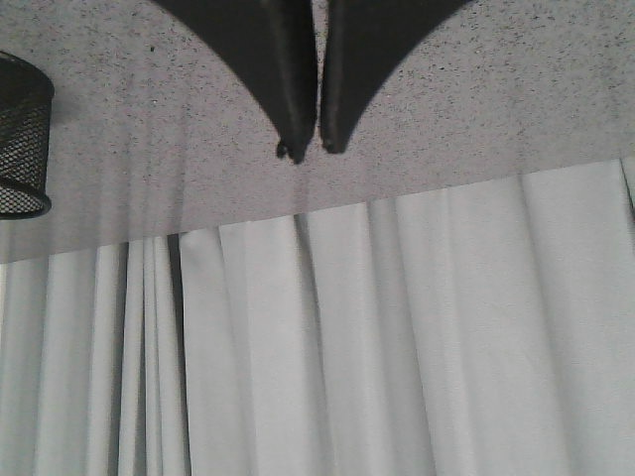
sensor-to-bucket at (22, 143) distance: 34.4 centimeters.
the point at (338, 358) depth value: 65.3 centimeters.
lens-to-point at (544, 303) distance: 58.0 centimeters.
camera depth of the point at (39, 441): 82.0 centimeters.
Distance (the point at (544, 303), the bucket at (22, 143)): 54.5 centimeters.
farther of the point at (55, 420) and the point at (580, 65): The point at (55, 420).
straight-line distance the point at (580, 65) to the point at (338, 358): 42.9 centimeters.
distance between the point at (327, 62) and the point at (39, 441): 93.7 centimeters.
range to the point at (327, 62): 7.8 centimeters.
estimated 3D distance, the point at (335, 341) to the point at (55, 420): 52.2 centimeters.
